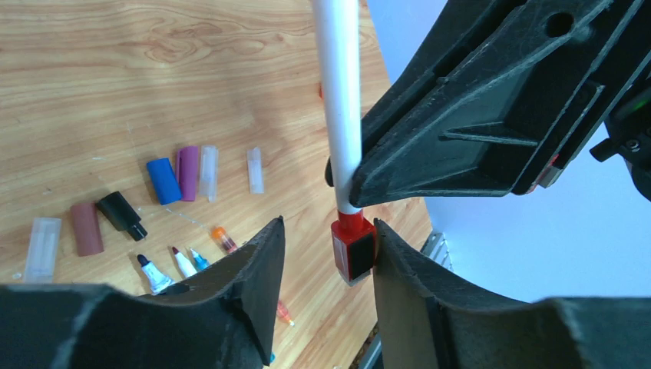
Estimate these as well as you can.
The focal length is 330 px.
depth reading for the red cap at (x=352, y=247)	115 mm.
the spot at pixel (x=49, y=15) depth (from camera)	196 mm.
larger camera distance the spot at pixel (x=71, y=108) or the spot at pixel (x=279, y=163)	The spot at pixel (x=279, y=163).
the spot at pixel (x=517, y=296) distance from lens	665 mm.
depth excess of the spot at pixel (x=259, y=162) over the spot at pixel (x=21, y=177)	128 mm.
